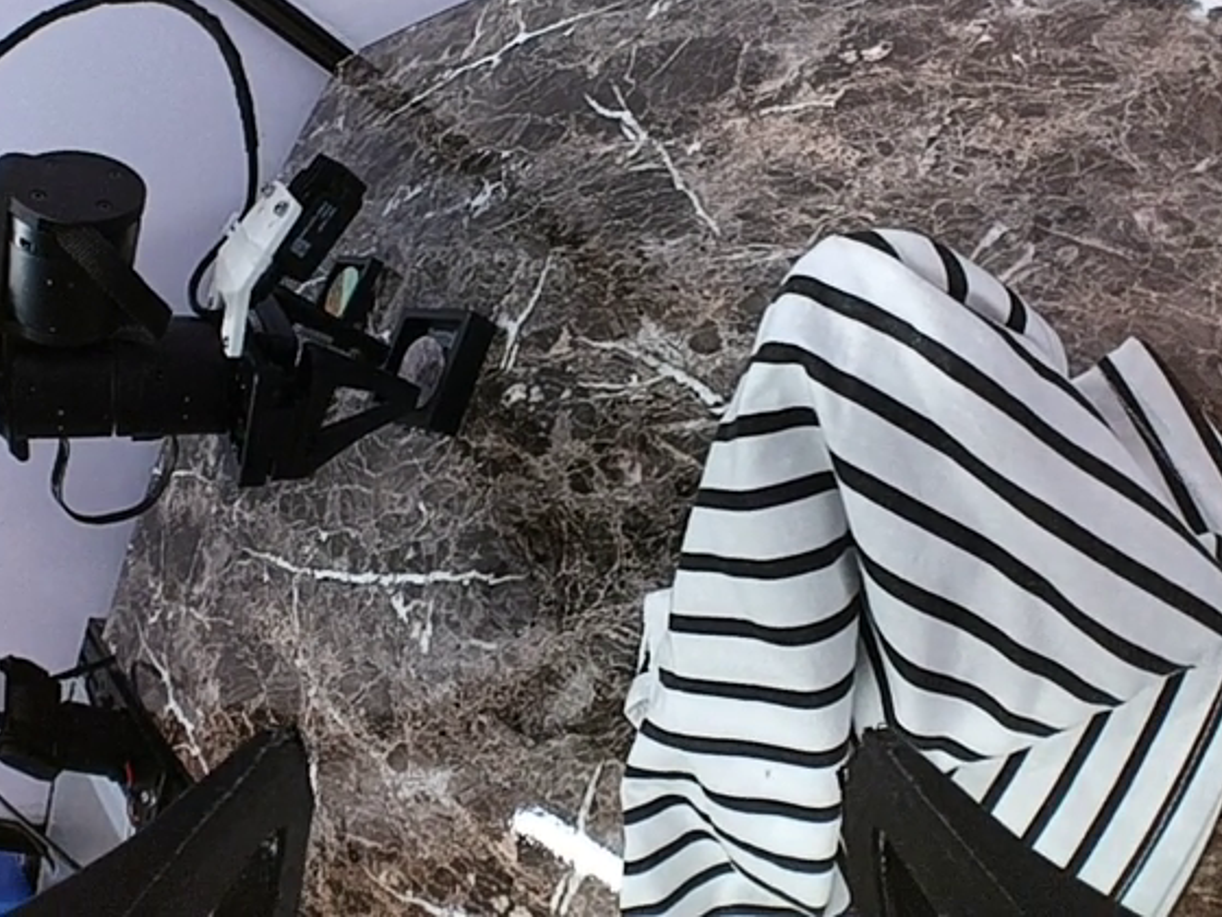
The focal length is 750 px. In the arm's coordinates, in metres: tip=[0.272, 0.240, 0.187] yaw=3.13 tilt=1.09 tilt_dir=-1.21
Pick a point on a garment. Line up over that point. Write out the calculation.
Garment: at (978, 551)
Spot straight below the gripper: (827, 766)
Offset right in the picture ~ 0.049 m
Offset up in the picture ~ 0.046 m
Picture right, in the arm's axes = (cos(yaw), sin(yaw)) = (cos(3.13), sin(3.13)) = (-1.000, 0.012)
Picture up, in the arm's axes = (-sin(yaw), cos(yaw)) = (-0.012, -1.000)
Move = offset right * picture right + offset up * picture up = 0.049 * (-1.000, 0.012) + 0.046 * (-0.012, -1.000) = (-0.050, -0.045) m
Goal = tip + move = (0.272, 0.240) + (-0.050, -0.045) = (0.222, 0.195) m
Distance to move = sqrt((-0.050)**2 + (-0.045)**2) = 0.067 m
Lined up to begin with (within 0.02 m)? 0.067 >= 0.02, so no
